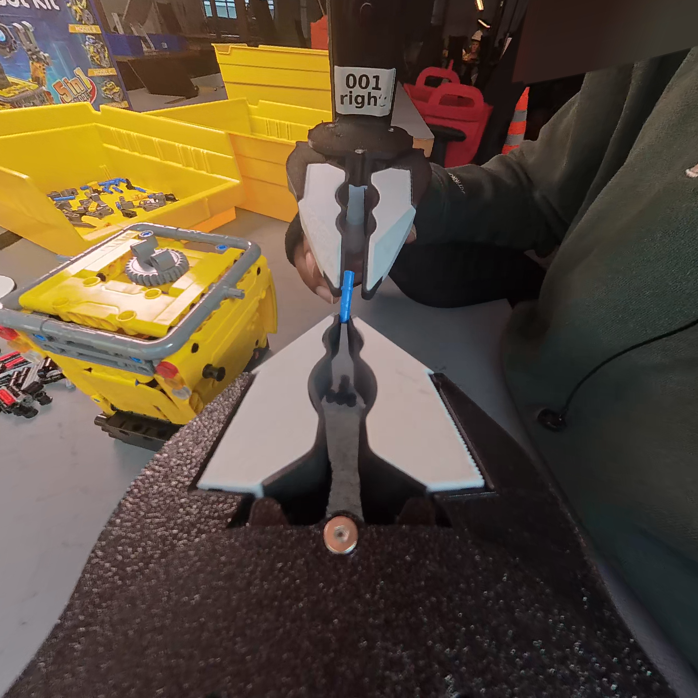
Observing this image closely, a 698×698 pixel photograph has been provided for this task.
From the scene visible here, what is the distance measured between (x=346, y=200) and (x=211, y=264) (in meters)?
0.090

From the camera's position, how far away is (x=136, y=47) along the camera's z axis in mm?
2167

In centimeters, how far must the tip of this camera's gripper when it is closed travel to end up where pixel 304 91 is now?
66.2

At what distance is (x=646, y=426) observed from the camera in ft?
0.465

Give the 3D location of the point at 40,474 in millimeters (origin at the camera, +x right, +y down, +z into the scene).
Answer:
(-186, 76, 176)

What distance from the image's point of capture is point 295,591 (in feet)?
0.148

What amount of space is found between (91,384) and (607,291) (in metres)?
0.291

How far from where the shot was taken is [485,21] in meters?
3.796

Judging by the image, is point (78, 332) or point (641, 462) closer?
point (78, 332)

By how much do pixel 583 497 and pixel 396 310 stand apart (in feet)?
0.657

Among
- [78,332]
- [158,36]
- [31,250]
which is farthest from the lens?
[158,36]

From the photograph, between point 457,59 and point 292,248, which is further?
point 457,59

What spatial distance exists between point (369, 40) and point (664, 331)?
0.223m

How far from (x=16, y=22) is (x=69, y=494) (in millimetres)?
620

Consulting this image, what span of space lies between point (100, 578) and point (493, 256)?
1.308ft

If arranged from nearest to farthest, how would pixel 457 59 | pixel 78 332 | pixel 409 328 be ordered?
1. pixel 78 332
2. pixel 409 328
3. pixel 457 59

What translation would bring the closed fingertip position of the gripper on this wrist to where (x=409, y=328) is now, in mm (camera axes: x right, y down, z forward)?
(59, -5, 129)

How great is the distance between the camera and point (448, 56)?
3491 millimetres

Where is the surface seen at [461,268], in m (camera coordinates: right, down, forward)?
(0.124, -0.089, 0.323)

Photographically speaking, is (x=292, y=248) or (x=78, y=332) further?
(x=292, y=248)

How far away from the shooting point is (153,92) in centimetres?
74.0

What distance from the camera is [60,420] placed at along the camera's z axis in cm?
20.1

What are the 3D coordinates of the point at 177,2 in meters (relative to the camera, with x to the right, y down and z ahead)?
(-1.820, -3.668, 3.102)

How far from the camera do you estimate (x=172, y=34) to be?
3.021 metres

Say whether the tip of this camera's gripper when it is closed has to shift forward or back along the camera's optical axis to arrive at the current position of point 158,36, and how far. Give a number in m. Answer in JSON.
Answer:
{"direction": "forward", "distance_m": 2.476}

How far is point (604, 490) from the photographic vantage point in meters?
0.156

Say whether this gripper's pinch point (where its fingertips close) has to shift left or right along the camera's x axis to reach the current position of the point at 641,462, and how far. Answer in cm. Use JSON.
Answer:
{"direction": "right", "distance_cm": 14.1}
